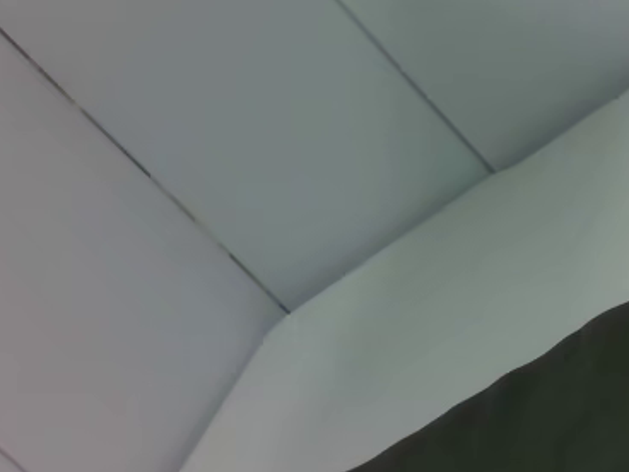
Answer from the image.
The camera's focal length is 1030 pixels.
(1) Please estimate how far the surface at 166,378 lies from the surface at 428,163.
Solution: About 39.3cm.
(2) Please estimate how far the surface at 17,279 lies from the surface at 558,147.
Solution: About 58.6cm.
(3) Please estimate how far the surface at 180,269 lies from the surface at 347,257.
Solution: About 20.5cm.
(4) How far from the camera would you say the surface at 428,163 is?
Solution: About 111.2cm.
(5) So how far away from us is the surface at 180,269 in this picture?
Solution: About 128.2cm.
